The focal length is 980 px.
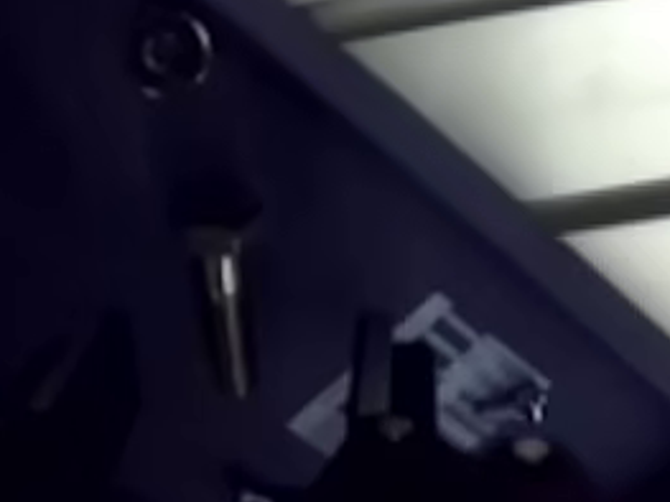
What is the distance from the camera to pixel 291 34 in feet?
0.543

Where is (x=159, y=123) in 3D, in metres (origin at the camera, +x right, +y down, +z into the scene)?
(-0.035, -0.025, 0.190)

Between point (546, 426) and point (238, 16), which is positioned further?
point (546, 426)

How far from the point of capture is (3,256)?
207 millimetres

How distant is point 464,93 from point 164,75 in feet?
0.192

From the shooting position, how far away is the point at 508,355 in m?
0.208

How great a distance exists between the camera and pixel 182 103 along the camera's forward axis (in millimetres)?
188

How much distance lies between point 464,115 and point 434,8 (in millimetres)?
22

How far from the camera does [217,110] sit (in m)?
0.188

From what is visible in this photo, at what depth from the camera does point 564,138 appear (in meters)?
0.191

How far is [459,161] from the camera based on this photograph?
186 millimetres

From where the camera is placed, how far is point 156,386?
220mm

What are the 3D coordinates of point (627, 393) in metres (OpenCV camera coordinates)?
(0.066, 0.032, 0.211)

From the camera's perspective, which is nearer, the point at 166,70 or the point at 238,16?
the point at 238,16

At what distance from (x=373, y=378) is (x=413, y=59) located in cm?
6.7

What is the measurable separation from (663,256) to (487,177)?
4.4 centimetres

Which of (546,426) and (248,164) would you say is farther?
(546,426)

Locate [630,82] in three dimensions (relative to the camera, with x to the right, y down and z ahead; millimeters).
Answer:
(58, -33, 184)

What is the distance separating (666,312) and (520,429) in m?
0.042

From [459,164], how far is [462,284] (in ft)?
0.095

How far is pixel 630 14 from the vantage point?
17.8 centimetres

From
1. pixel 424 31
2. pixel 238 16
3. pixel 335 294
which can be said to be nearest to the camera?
pixel 238 16

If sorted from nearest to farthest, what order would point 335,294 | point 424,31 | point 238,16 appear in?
point 238,16 → point 424,31 → point 335,294
